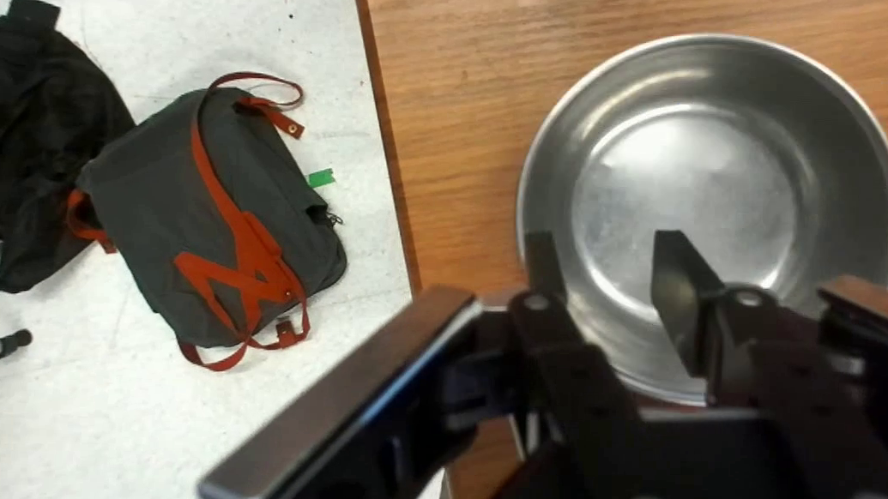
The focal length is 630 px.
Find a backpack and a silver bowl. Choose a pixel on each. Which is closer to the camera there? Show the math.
Backpack: pixel (210, 215), depth ≈ 92.9 cm
Silver bowl: pixel (690, 181), depth ≈ 23.9 cm
Comparison: 23.9 < 92.9
Closer to the camera: silver bowl
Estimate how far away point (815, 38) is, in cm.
25.5
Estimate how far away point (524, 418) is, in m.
0.117
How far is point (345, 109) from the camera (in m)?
1.010
